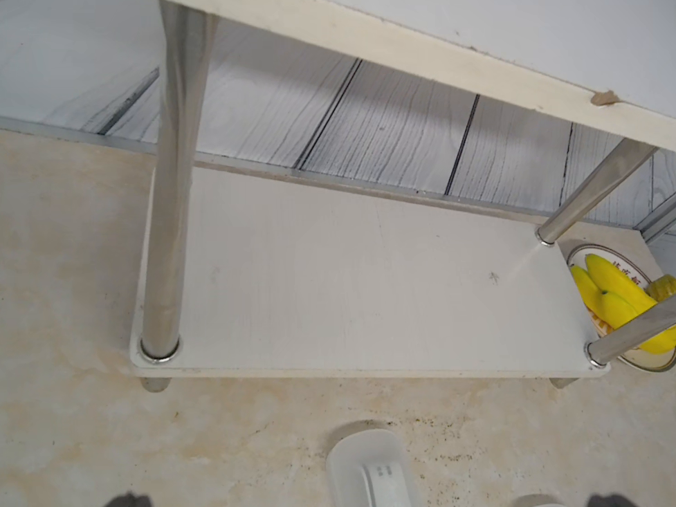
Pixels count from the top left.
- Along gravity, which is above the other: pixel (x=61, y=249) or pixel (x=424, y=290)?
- Pixel (x=424, y=290)
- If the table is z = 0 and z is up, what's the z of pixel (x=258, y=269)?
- 6.3cm
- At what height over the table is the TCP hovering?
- 31.6cm
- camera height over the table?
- 41.5cm
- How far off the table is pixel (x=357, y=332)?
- 6.4cm
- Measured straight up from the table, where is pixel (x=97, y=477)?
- 0.0cm
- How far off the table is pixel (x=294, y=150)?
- 1.8cm
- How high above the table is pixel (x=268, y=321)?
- 6.4cm
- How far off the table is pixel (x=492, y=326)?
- 6.5cm
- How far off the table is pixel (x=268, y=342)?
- 6.4cm
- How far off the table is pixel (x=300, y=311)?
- 6.3cm
